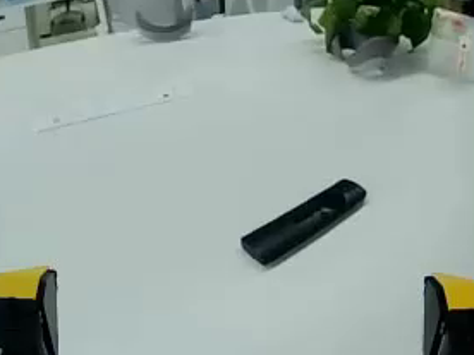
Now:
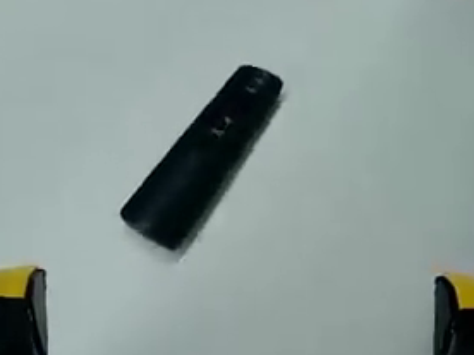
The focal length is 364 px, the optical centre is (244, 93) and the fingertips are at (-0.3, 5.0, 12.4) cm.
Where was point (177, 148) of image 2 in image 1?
[283, 217]
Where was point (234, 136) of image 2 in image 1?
[321, 219]
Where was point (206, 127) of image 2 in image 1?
[305, 210]
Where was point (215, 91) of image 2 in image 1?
[320, 191]
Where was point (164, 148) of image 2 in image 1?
[277, 218]
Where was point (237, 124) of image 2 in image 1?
[327, 212]
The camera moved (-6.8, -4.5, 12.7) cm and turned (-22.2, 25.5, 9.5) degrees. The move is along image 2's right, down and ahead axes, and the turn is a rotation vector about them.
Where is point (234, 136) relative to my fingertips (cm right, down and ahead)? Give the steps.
Match in image 1: (321, 219)
Lens distortion: too large to triangulate
Estimated depth ≈ 22.9 cm
Right of the camera = (x - centre x) * depth / focal length = (234 - 244) * 22.9 / 364 = -0.6 cm
Down from the camera = (y - centre y) * depth / focal length = (136 - 93) * 22.9 / 364 = 2.7 cm
From the fingertips = (right, down, depth) - fingertips = (-0.6, 2.7, 22.9) - (-0.3, 5.0, 12.4) = (-0.3, -2.3, 10.5) cm
If I closed now, would that point be between the fingertips? no
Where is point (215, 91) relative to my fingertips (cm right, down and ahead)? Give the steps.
Match in image 1: (320, 191)
Lens distortion: too large to triangulate
Estimated depth ≈ 27.5 cm
Right of the camera = (x - centre x) * depth / focal length = (215 - 244) * 27.5 / 364 = -2.2 cm
Down from the camera = (y - centre y) * depth / focal length = (91 - 93) * 27.5 / 364 = -0.2 cm
From the fingertips = (right, down, depth) - fingertips = (-2.2, -0.2, 27.5) - (-0.3, 5.0, 12.4) = (-1.9, -5.2, 15.1) cm
If I closed now, would that point be between the fingertips? no
